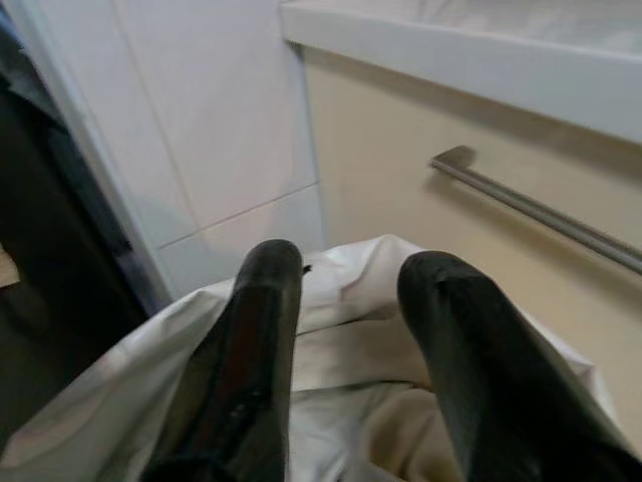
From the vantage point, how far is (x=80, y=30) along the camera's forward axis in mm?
334

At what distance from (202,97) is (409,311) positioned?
1.235 feet

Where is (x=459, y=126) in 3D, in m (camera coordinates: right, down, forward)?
(0.086, -0.068, 0.252)

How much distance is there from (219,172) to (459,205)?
0.914 feet

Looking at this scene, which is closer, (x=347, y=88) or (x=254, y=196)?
(x=347, y=88)

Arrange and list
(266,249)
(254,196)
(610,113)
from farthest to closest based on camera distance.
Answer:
(254,196) → (610,113) → (266,249)

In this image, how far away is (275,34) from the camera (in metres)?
0.409

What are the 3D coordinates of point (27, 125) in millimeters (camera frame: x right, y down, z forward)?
(-352, -133, 485)

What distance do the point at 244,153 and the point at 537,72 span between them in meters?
0.317

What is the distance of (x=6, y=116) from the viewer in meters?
0.459

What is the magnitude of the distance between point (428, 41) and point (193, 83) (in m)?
0.238

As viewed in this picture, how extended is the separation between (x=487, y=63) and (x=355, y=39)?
13.0cm

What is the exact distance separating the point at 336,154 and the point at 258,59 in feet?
0.407

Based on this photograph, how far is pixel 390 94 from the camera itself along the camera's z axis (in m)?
0.306

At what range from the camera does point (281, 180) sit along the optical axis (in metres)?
0.493

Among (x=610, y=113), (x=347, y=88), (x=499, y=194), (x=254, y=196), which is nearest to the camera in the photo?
(x=610, y=113)

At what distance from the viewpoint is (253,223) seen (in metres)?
0.505

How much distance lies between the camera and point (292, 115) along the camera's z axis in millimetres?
456

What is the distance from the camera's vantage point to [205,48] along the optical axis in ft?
1.264

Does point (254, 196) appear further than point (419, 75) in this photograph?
Yes

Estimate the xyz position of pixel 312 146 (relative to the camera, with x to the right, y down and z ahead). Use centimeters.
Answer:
(-1.0, -10.5, 47.6)

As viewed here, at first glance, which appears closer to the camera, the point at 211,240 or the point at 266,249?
the point at 266,249

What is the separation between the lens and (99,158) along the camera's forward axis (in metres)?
0.392
